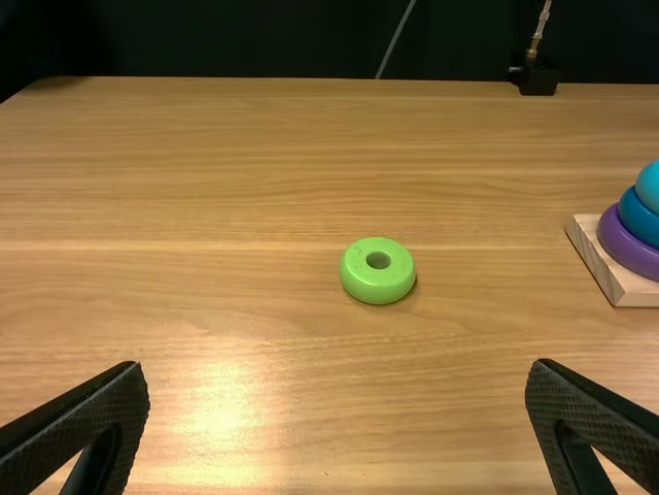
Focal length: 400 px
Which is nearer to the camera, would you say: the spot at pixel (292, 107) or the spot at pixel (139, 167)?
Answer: The spot at pixel (139, 167)
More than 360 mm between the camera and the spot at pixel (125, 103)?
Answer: Yep
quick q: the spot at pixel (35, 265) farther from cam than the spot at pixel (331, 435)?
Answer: Yep
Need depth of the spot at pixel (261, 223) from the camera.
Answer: About 334 mm
